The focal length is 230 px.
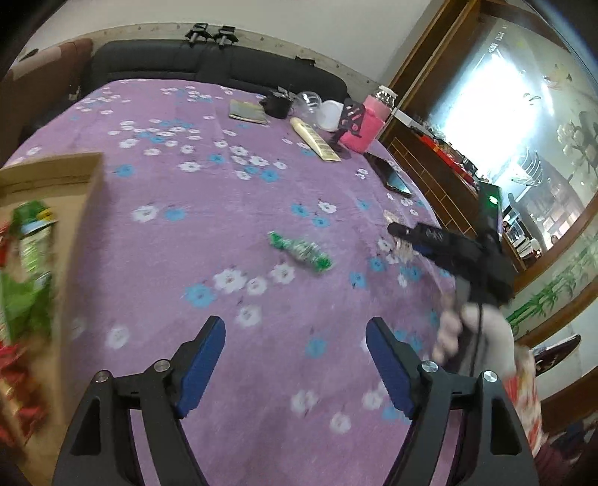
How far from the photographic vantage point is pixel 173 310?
15.0 cm

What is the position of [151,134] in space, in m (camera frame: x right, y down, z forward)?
(-0.214, -0.184, 0.256)

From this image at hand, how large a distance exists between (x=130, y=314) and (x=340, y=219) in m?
0.266

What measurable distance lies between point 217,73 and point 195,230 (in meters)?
1.332

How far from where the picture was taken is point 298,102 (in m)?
0.462

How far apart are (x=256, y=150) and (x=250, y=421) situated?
0.343 metres

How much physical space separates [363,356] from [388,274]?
122 mm

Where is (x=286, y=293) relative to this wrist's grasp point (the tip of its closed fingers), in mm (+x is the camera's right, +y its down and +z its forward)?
(-8, -3, 70)

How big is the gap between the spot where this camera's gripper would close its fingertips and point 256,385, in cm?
6.3

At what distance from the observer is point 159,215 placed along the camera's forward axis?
0.191 m

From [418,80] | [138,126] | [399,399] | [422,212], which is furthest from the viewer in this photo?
[418,80]

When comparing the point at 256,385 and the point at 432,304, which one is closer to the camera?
the point at 256,385

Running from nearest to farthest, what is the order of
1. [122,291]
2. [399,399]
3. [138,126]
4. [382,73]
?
1. [399,399]
2. [122,291]
3. [138,126]
4. [382,73]

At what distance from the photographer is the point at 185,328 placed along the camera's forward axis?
14.6cm

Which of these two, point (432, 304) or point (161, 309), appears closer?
point (161, 309)

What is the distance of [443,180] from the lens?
87.9cm

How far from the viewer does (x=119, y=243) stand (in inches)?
6.17

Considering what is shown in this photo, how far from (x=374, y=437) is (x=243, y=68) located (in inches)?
61.84

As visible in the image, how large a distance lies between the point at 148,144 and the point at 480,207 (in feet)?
1.344

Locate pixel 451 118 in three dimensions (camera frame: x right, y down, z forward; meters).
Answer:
(1.084, -0.970, 1.096)

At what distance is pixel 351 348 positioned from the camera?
19.1 centimetres

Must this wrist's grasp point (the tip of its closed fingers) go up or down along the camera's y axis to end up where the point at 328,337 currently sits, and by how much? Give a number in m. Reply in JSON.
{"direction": "down", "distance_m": 0.034}

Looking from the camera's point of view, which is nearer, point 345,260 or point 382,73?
point 345,260

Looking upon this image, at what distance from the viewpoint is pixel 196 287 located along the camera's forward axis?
0.169 m

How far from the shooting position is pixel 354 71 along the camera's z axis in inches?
50.15

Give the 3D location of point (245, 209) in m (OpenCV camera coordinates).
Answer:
(-0.054, -0.052, 0.241)

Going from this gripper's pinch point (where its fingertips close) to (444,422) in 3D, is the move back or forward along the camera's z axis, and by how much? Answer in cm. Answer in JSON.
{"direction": "back", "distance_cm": 8.8}
